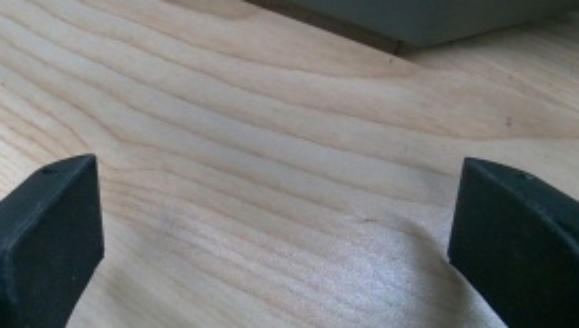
distance from camera to the surface at [158, 37]? -> 19.6 cm
please estimate depth for the surface at [128, 71] -> 18.6 cm
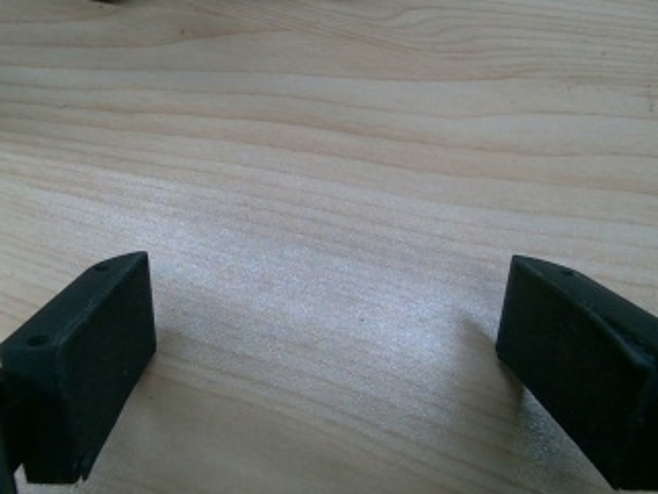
distance from camera to the surface at [395, 425]? -> 12.3 cm
please estimate depth for the surface at [163, 258] -> 14.5 cm
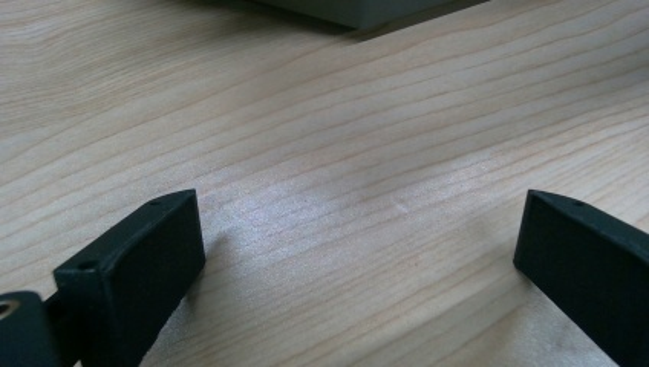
distance from camera to the surface at [150, 182]? -> 11.5 cm
please estimate depth for the surface at [293, 38] -> 14.8 cm
